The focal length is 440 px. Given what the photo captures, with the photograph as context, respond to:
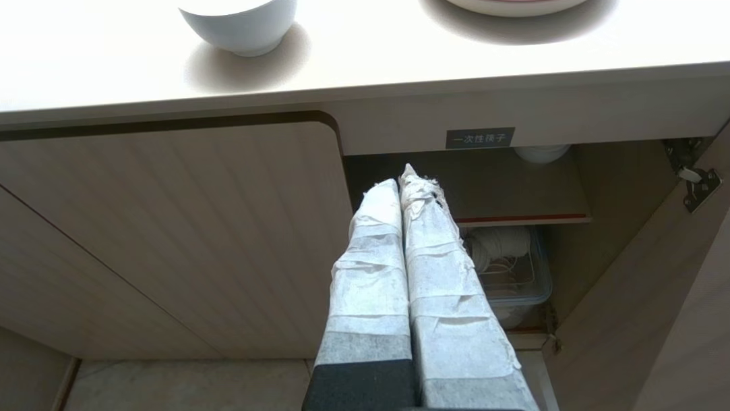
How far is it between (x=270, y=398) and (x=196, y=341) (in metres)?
0.259

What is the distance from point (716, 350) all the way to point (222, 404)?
105.3cm

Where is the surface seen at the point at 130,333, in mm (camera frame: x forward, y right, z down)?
(951, -522, 284)

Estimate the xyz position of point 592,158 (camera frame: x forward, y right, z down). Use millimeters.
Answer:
(726, 385, -80)

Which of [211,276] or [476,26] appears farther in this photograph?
[211,276]

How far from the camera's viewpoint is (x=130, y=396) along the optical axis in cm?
114.0

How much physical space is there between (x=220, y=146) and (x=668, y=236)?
1.790 ft

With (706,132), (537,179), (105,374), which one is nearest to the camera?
(706,132)

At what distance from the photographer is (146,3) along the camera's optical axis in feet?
1.564

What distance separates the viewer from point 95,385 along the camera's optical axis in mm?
1164

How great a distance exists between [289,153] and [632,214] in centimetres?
49.6

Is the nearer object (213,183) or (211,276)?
(213,183)

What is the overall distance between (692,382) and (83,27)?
0.824 metres

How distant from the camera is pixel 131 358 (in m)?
1.159

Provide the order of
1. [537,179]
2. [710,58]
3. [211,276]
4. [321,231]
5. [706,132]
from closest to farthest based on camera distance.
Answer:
[710,58] → [706,132] → [321,231] → [211,276] → [537,179]

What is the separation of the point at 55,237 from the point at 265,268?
0.291m

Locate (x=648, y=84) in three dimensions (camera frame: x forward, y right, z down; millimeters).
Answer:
(375, 248, -105)

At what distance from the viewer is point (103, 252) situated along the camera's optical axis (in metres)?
0.630

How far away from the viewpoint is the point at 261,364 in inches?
45.38

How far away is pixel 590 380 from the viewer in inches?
31.37

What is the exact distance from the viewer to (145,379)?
1.162 m

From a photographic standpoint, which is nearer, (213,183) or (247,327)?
(213,183)

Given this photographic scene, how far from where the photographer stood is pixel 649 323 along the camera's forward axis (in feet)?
1.968
